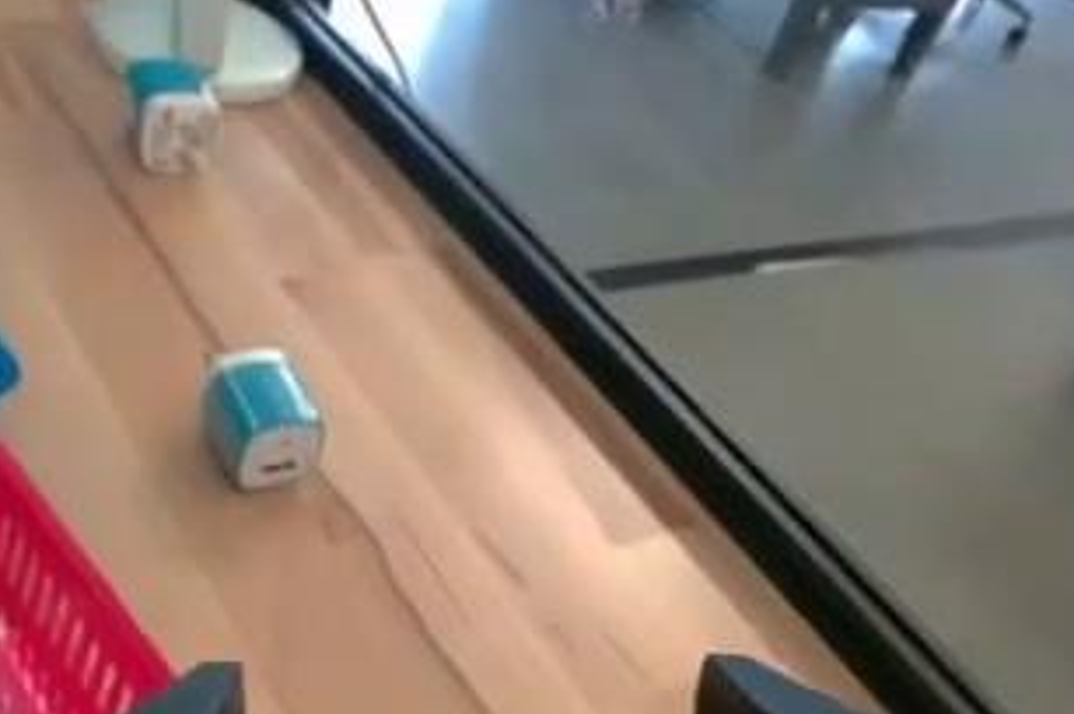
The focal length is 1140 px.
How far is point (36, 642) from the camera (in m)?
0.277
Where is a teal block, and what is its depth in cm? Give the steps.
Location: (264, 421)
Endpoints: (249, 352), (275, 483)
Size in pixels = √((275 − 249)² + (483 − 352)²) = 134 px
Physical size ≈ 4.2 cm
Depth = focal length × physical size / size in pixels = 1140 × 4.2 / 134 = 35.7 cm
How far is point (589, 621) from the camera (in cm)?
36.5
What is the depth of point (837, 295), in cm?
235.5
